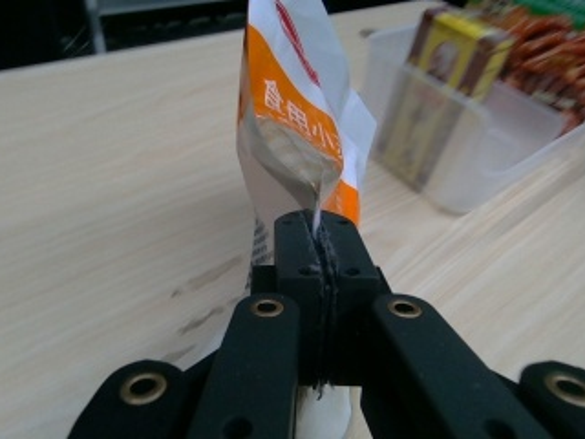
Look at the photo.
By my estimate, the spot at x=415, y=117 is 0.30 m from the camera.
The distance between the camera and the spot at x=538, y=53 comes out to 0.37 m.
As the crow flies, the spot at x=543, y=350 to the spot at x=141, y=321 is 0.24 m.
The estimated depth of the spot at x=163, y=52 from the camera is 0.45 m.
